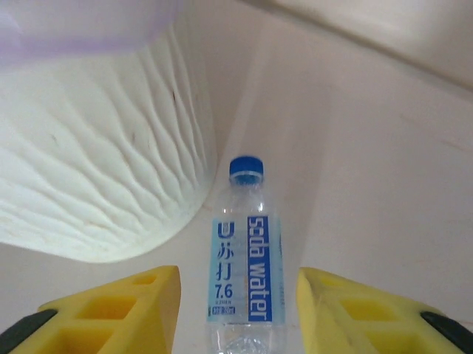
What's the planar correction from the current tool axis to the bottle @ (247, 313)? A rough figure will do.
1 cm to the right / 10 cm down.
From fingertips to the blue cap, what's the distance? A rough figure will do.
~17 cm.
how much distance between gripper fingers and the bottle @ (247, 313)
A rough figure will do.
~12 cm.
